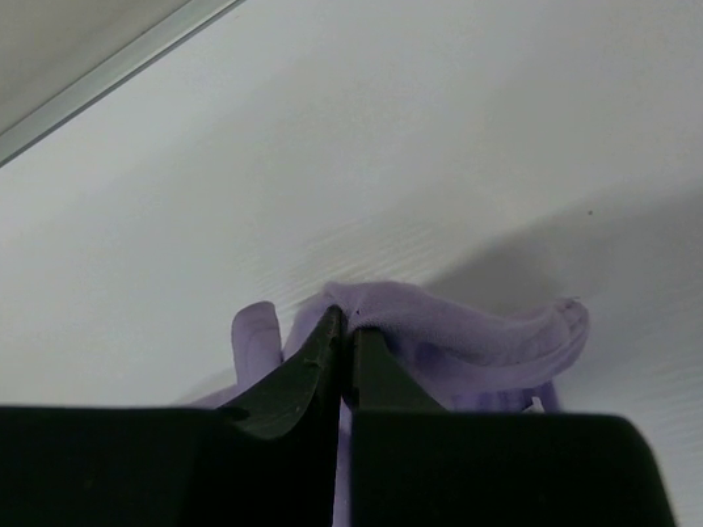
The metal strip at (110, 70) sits 14.9 inches from the camera.
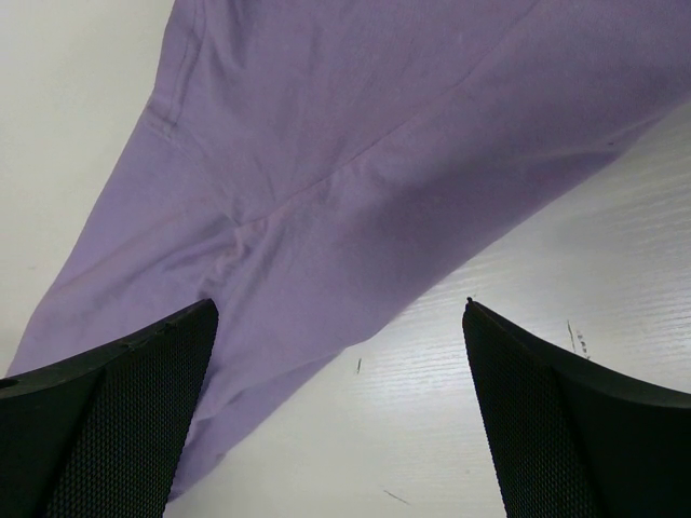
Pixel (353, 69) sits 7.8 inches from the camera.
